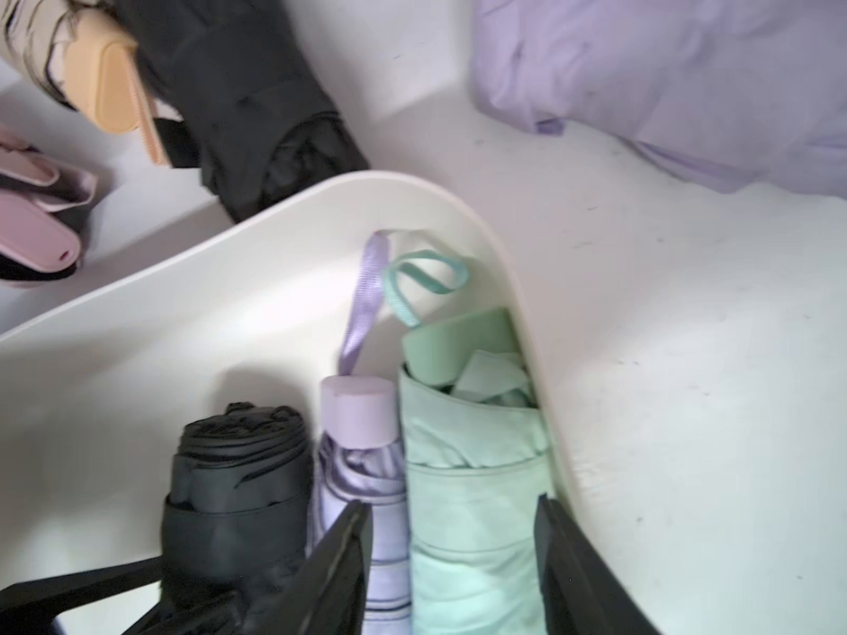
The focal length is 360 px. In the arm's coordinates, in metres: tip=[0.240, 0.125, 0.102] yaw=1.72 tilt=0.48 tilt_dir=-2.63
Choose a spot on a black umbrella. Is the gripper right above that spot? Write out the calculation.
Black umbrella: pixel (220, 58)
Spot straight below the gripper: (470, 457)
Gap right in the image ~ -0.108 m
Gap up in the image ~ 0.151 m
Image right, in the arm's axes = (cos(yaw), sin(yaw)) = (cos(1.72), sin(1.72)) = (-0.149, 0.989)
Image up, in the arm's axes = (-sin(yaw), cos(yaw)) = (-0.989, -0.149)
Move = gap right * image right + gap up * image up = -0.108 * (-0.149, 0.989) + 0.151 * (-0.989, -0.149) = (-0.133, -0.129) m
Target = tip + move = (0.240, 0.125) + (-0.133, -0.129) = (0.107, -0.004) m
Distance to move = sqrt((-0.133)**2 + (-0.129)**2) = 0.185 m
Lined up (within 0.02 m)? 0.185 >= 0.02, so no
